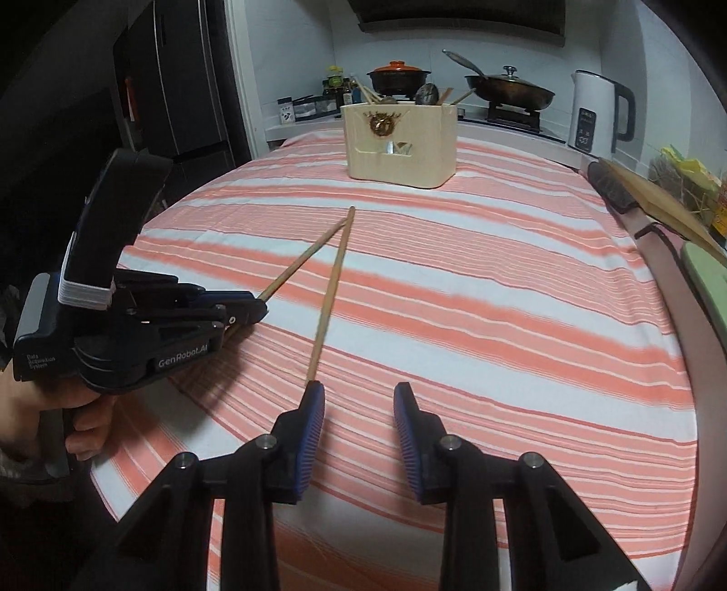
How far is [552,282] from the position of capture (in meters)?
0.20

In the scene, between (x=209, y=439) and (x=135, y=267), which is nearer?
(x=209, y=439)

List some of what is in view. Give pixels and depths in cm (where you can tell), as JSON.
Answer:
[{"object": "wooden cutting board", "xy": [659, 200]}, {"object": "dark fridge", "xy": [173, 91]}, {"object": "white kettle", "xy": [595, 118]}, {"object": "stove", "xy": [513, 117], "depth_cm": 64.1}, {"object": "beige utensil holder", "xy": [400, 146], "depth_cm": 33.7}, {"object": "free chopstick", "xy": [332, 291], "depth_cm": 21.9}]

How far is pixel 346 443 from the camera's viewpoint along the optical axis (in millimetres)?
135

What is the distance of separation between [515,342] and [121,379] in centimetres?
22.1

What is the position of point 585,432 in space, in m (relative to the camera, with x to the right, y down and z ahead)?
(0.134, 0.070, 0.112)

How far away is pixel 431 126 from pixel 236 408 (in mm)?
380

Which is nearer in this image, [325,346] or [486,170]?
[325,346]

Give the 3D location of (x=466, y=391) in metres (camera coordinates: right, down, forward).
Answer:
(0.062, 0.044, 0.148)

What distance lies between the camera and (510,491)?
62 millimetres

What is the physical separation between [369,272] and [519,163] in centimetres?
51.1

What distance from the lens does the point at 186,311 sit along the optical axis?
0.448 ft

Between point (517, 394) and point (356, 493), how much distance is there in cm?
10.6

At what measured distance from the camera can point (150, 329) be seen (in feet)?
0.35

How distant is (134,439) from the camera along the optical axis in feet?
0.42

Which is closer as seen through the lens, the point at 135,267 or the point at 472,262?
the point at 472,262

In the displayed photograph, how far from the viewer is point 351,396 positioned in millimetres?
154

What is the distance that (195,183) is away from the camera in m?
1.12
